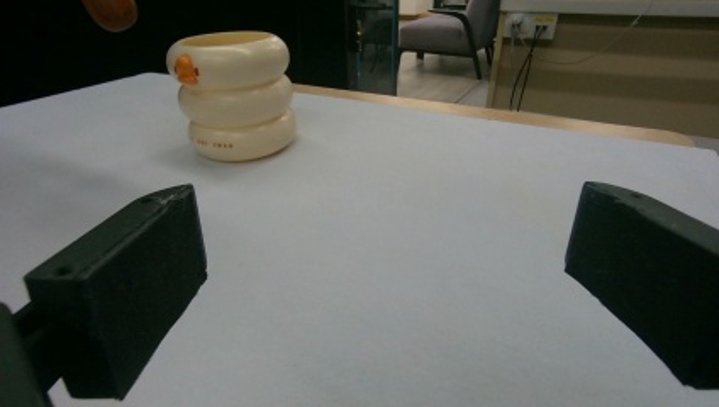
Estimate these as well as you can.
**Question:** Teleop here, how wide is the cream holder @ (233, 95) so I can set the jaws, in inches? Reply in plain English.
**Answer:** The estimated width of the cream holder @ (233, 95) is 3.8 inches.

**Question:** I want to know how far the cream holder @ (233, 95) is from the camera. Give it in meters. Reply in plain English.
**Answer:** The camera sees the cream holder @ (233, 95) at a depth of 0.304 meters.

